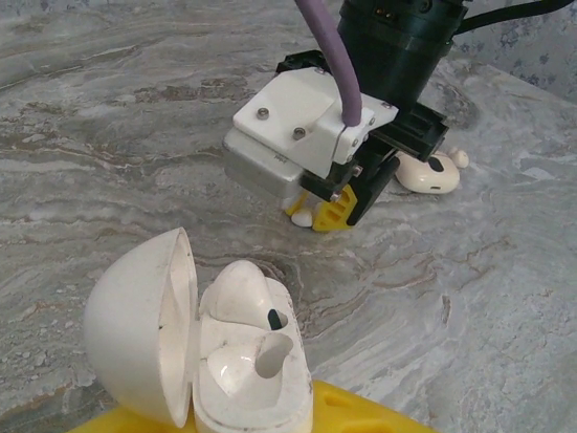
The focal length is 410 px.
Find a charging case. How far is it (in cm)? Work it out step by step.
Position in the image: (228, 353)
Edge pixels: (162, 422), (283, 286)
Size in the image = √((283 - 162)² + (422 - 286)²) = 182 px
Physical size ≈ 3.3 cm
Distance = focal length · physical size / size in the image = 410 · 3.3 / 182 = 7.4 cm
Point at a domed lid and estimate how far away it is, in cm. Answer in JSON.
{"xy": [140, 329], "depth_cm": 5.8}
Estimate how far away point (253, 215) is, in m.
0.295
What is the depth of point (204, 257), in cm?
26.3
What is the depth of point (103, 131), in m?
0.329
